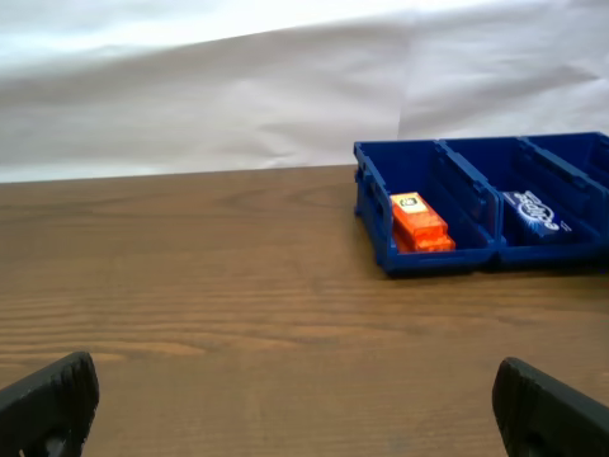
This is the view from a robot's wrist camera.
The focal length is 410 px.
I'm wondering how far the point at (563,202) is from the point at (140,324).
Options: 42.0 cm | 252.5 cm | 138.8 cm | 76.3 cm
Answer:
42.0 cm
Can you tell how far the point at (478,67) is from the camera?
Options: 98.5 cm | 288.7 cm | 57.5 cm | 168.6 cm
Answer:
57.5 cm
What's the depth of the point at (140,324) in this frame?
Options: 19.3 cm | 10.9 cm | 6.1 cm | 34.3 cm
Answer:
34.3 cm
Which of the point at (563,202) and the point at (152,363) is the camera farther from?
Options: the point at (563,202) | the point at (152,363)
Answer:
the point at (563,202)
What's the distance from my viewpoint to the point at (187,249)?
Options: 68.8 cm | 43.9 cm
Answer:
43.9 cm
Estimate, in the real 3D scene, the distance from the point at (226,345) to the point at (152,363).
Options: 5.7 cm | 2.8 cm | 0.7 cm | 1.4 cm
Answer:
5.7 cm
Work out whether the point at (226,345) or the point at (104,220) is the more distant one.
Options: the point at (226,345) | the point at (104,220)
Answer:
the point at (104,220)
dist the point at (478,67) to the point at (187,249)?
Options: 46.1 cm | 31.7 cm
Answer:
46.1 cm
